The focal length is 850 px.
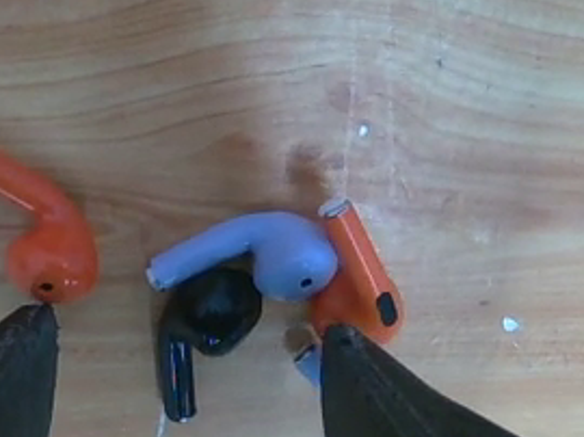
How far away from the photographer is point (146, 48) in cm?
13.5

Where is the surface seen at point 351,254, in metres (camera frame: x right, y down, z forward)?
(0.010, 0.006, 0.150)

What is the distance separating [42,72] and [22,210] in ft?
0.08

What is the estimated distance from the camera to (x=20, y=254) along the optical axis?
0.443 feet

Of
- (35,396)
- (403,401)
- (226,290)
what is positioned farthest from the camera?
(226,290)

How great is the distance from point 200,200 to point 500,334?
0.07 m

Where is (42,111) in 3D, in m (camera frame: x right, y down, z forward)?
(-0.041, -0.018, 0.135)

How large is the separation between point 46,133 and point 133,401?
0.181ft

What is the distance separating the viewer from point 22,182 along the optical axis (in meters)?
0.13

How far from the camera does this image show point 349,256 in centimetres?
15.0

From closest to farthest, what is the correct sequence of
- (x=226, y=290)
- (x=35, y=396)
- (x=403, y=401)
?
(x=403, y=401) → (x=35, y=396) → (x=226, y=290)

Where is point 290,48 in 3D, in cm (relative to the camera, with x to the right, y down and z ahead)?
(0.0, -2.8, 14.0)

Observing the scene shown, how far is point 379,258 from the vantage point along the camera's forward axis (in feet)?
0.52

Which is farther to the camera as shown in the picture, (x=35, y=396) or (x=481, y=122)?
(x=481, y=122)

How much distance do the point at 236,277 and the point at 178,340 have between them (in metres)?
0.02

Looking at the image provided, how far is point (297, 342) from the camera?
161 mm

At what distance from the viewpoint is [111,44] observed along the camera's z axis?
0.13m

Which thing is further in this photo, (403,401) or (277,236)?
(277,236)

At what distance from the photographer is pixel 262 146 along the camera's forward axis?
0.14 m

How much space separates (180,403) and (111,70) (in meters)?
0.06

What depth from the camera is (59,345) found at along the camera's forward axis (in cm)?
15.2

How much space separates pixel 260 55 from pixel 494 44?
4.0 cm
